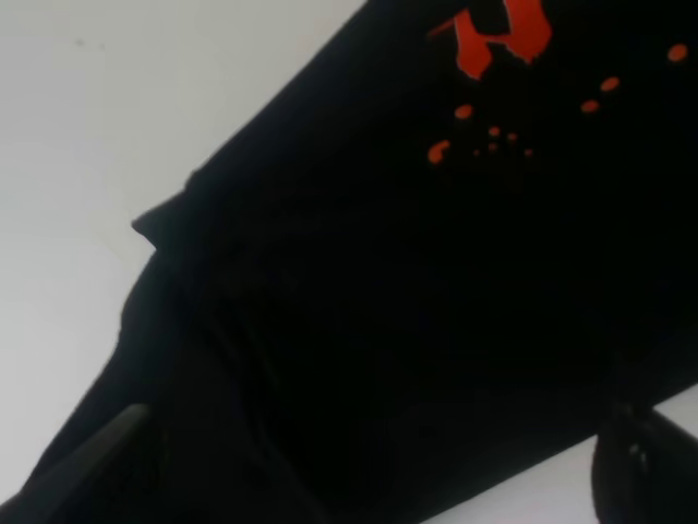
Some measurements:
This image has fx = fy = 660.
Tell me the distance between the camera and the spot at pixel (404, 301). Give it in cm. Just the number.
23.5
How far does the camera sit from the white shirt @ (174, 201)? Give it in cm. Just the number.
no white shirt in view
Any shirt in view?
yep
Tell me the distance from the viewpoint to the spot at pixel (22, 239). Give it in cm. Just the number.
25.9
